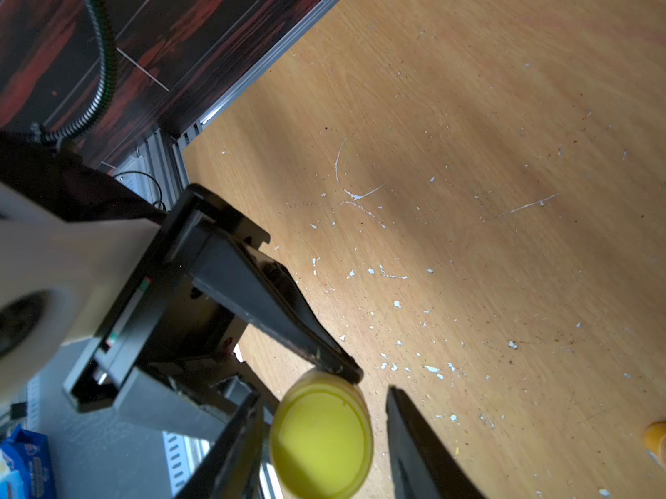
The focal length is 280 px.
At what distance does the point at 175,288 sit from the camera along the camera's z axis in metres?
0.11

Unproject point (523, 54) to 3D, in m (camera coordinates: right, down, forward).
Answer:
(0.225, -0.216, 0.342)

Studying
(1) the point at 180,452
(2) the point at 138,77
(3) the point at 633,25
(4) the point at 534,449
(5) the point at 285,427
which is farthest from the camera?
(2) the point at 138,77

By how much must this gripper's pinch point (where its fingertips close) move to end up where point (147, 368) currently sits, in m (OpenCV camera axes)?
(-0.068, -0.006, 0.010)

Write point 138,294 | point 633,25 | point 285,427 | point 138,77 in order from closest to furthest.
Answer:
point 285,427 → point 138,294 → point 633,25 → point 138,77

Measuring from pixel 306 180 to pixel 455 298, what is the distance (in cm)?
25.3

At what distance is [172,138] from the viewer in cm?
62.2

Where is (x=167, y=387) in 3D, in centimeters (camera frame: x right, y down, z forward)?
(-6.3, 4.9, 10.3)

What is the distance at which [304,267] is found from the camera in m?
0.39

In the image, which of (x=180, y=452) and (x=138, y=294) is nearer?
(x=138, y=294)

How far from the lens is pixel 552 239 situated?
29.3 cm

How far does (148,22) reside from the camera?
46.1 cm

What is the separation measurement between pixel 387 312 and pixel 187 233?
0.27 m

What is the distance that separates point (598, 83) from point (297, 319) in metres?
0.40

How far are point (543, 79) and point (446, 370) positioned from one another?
1.060 feet

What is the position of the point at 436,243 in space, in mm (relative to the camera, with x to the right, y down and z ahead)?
(119, -7, 334)

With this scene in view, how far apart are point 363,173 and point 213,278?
12.38 inches

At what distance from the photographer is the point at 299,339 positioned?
106mm

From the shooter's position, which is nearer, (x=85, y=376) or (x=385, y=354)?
(x=85, y=376)

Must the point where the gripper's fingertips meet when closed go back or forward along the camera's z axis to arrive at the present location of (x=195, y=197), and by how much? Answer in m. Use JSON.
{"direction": "forward", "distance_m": 0.026}

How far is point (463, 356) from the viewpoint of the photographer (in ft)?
0.99

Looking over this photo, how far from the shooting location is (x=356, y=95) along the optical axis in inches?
16.61

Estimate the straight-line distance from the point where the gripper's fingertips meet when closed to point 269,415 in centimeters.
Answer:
3.0

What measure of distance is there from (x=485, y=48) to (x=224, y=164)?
16.74 inches

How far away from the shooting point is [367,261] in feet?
1.19

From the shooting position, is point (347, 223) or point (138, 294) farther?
point (347, 223)

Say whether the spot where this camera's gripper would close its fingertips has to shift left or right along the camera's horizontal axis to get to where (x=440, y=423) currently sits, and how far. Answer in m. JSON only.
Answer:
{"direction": "right", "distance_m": 0.114}
